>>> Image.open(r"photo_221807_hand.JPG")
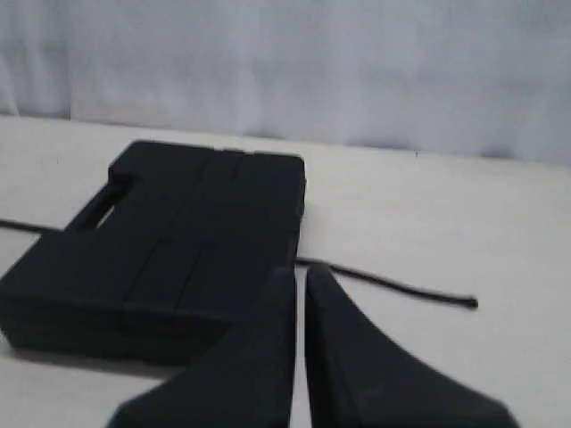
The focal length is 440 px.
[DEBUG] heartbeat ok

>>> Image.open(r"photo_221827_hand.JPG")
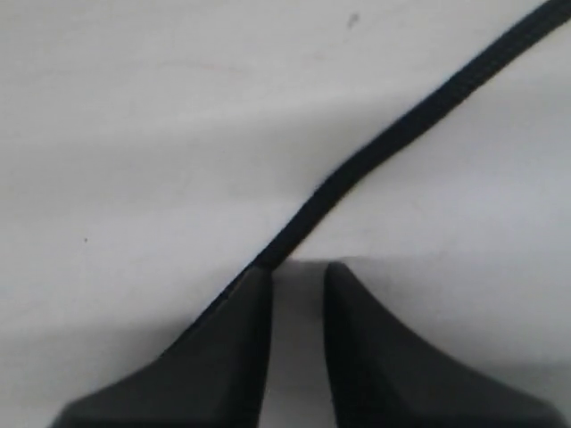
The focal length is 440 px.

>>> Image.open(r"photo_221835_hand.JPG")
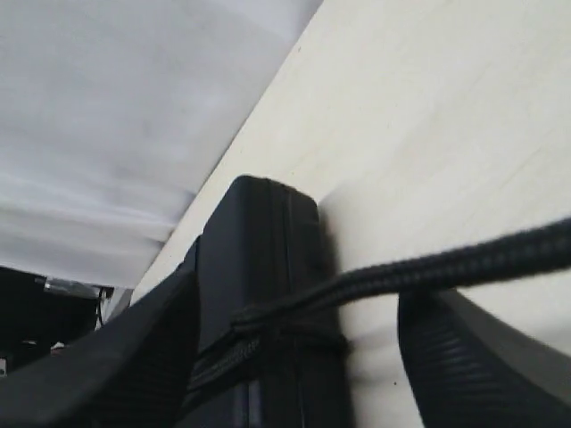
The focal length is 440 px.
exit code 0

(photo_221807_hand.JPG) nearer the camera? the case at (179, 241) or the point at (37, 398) point at (37, 398)
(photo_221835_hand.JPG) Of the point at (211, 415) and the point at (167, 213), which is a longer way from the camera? point at (167, 213)
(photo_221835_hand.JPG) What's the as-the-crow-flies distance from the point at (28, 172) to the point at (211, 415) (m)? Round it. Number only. 0.54
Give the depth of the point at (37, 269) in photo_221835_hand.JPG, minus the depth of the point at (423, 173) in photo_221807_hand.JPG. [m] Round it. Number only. 0.11
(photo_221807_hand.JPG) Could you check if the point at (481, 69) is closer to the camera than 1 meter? yes
